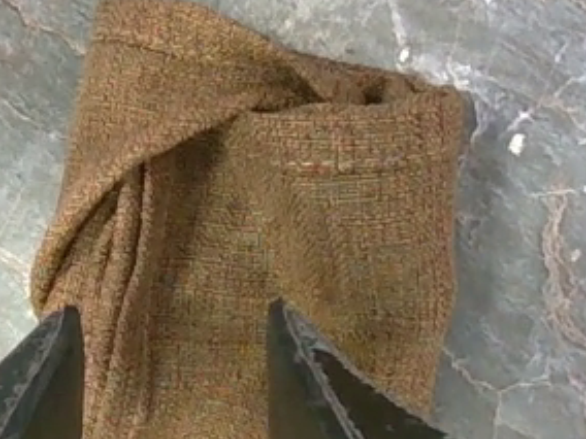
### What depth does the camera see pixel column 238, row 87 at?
Around 173 millimetres.

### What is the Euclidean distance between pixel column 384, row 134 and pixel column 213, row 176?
Around 37 millimetres.

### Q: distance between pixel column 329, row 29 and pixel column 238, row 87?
Around 23 millimetres.

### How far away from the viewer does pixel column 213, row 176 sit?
Around 180 millimetres.

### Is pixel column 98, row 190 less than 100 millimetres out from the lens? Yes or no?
No.

